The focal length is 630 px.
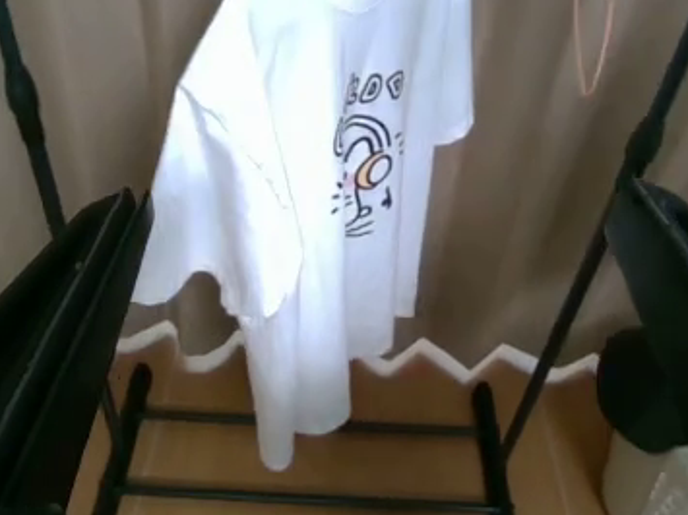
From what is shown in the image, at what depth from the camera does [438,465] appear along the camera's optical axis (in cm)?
132.6

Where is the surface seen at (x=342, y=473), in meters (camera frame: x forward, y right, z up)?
(1.298, -0.006, -0.433)

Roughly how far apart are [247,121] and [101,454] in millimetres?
982

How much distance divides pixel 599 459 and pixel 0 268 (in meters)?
1.319

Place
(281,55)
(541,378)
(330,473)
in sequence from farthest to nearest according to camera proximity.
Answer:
(330,473)
(541,378)
(281,55)

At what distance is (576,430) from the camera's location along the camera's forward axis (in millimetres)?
1416

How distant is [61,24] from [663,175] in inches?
39.54

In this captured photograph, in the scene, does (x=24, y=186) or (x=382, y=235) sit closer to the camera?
(x=382, y=235)

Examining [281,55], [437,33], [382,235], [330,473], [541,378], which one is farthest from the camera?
[330,473]

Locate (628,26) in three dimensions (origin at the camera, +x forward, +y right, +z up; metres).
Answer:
(0.962, 0.433, 0.354)

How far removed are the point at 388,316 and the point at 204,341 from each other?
0.551 meters

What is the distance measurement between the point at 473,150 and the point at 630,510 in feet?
2.322

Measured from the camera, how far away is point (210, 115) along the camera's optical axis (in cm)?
52.1

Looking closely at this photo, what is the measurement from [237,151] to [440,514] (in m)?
0.961

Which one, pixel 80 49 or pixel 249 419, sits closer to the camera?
pixel 80 49

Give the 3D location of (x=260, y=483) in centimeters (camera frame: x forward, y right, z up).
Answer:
(127.7, -16.7, -44.6)

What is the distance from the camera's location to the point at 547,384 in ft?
4.920

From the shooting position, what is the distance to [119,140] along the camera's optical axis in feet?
3.494

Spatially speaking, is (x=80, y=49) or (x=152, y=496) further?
(x=152, y=496)

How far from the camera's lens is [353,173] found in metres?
0.802

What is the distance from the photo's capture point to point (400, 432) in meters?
1.366

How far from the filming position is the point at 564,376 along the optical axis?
4.973ft

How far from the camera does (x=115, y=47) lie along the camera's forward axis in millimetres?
943
